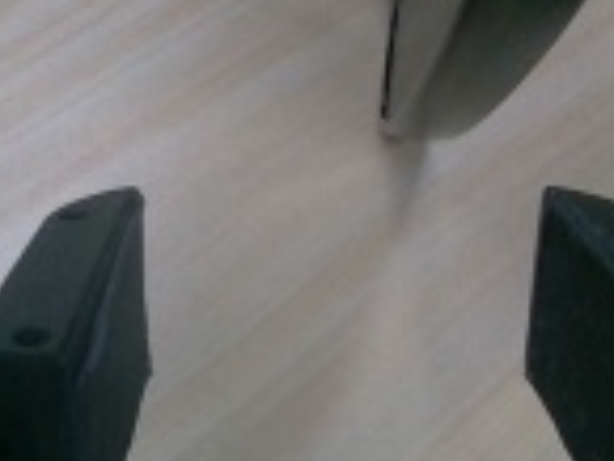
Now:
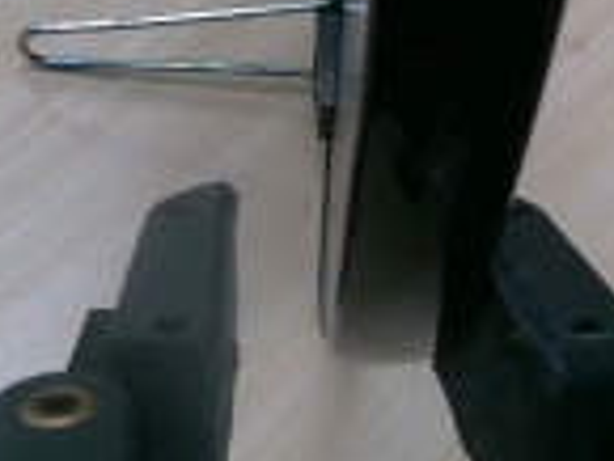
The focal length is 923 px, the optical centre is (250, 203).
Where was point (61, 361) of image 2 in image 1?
hidden
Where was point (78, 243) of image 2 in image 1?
[143, 127]
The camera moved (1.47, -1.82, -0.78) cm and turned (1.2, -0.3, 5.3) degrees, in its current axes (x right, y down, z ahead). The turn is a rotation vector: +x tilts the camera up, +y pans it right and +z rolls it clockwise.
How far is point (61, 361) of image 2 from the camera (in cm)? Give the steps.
Match in image 1: hidden, so can't triangulate
Depth: about 18.4 cm
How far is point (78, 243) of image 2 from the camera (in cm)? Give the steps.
Match in image 1: (143, 127)
Lens distortion: small
Without the rotation = (143, 127) rotated by (-1.2, 0.3, -5.3) degrees = (142, 156)
Disparity in y = 156 - 243 = -87 px
Pixels from centre = 156 - 203 = -47 px
Depth = (focal length * move down - pixels from centre * move ahead) / disparity = (923 * (-1.82) - (-47) * (-0.78)) / (-87) = (-1679.86 - 36.66) / (-87) = -1716.52 / (-87) = 19.7 cm
